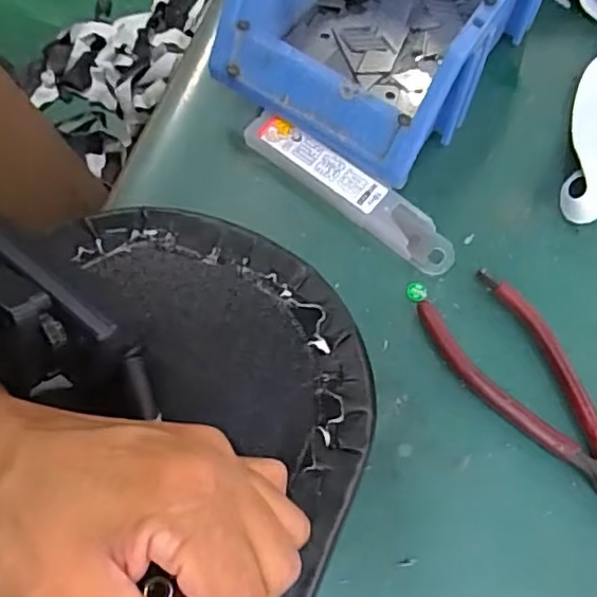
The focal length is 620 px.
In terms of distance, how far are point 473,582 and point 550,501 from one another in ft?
0.17

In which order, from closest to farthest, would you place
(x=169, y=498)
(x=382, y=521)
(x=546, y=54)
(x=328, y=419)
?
(x=169, y=498) → (x=328, y=419) → (x=382, y=521) → (x=546, y=54)

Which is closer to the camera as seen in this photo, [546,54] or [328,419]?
[328,419]

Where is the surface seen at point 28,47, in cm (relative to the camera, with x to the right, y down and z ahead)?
(-52.8, -49.2, 137.0)

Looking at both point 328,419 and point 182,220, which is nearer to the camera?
point 328,419

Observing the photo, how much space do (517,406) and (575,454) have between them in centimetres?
3.5

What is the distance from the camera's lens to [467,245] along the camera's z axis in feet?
1.08

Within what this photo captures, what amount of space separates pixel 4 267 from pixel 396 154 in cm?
17.9

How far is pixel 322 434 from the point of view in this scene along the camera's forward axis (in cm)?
24.2

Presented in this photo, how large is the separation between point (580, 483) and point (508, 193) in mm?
160

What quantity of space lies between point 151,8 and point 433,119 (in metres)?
1.17

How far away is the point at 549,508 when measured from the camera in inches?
10.85

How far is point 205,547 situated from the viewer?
0.572 feet

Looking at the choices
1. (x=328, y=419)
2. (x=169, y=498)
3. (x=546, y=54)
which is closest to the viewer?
(x=169, y=498)

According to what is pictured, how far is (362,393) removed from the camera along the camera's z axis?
24.9cm

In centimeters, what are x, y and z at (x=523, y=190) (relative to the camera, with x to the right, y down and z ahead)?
(12.6, -6.0, 34.3)

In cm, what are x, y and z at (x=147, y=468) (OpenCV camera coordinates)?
(-4.2, 4.8, 17.8)

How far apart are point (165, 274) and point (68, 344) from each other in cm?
5.8

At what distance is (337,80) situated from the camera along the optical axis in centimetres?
31.7

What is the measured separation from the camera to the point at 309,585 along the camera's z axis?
0.729ft

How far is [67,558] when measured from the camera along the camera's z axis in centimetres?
16.7

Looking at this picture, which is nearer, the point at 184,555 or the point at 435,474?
the point at 184,555

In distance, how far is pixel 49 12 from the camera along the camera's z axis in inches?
53.72
